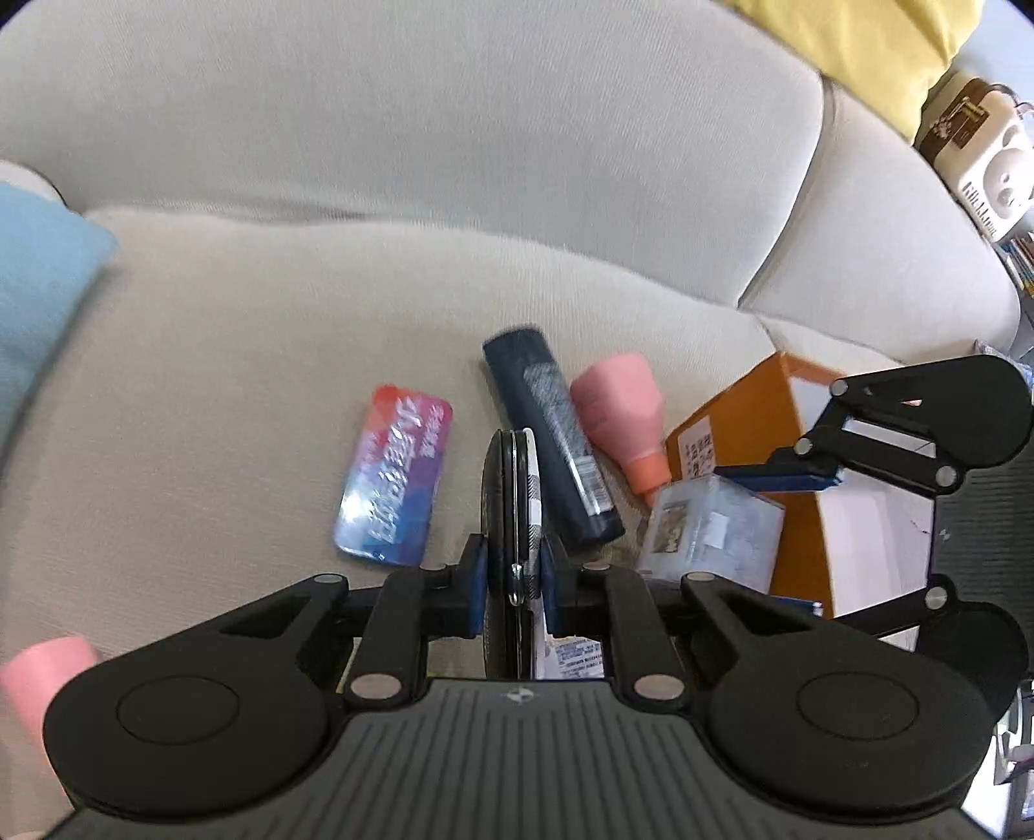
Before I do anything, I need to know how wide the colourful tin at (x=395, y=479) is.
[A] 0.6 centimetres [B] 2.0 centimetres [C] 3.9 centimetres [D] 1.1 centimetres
C
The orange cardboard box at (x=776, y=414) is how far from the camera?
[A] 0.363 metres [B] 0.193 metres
B
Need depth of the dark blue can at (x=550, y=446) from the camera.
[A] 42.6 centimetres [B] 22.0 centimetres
B
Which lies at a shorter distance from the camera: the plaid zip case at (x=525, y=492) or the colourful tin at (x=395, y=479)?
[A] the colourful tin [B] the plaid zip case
B
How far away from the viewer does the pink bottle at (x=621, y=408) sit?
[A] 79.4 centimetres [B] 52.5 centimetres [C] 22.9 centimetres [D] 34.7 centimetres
C
